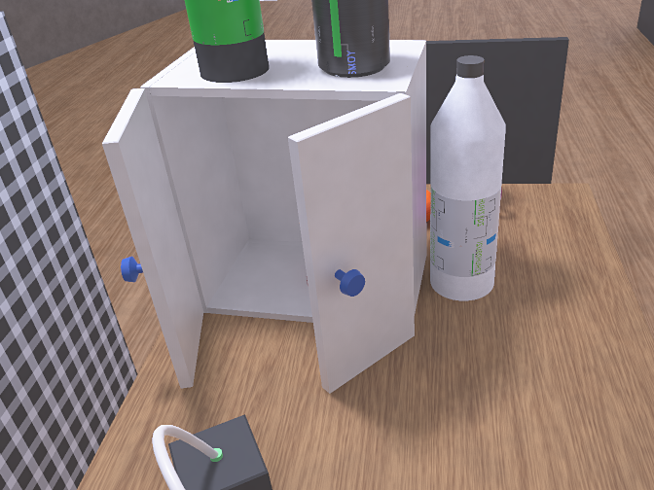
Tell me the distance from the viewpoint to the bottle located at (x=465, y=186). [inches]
28.7 inches
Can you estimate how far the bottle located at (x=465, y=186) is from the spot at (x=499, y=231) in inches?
9.9 inches
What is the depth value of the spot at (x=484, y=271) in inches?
31.7 inches
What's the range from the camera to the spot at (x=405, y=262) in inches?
27.7 inches
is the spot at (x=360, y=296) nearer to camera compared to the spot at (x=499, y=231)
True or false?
true
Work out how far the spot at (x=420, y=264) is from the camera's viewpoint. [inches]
33.5 inches
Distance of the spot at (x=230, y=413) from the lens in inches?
27.8 inches
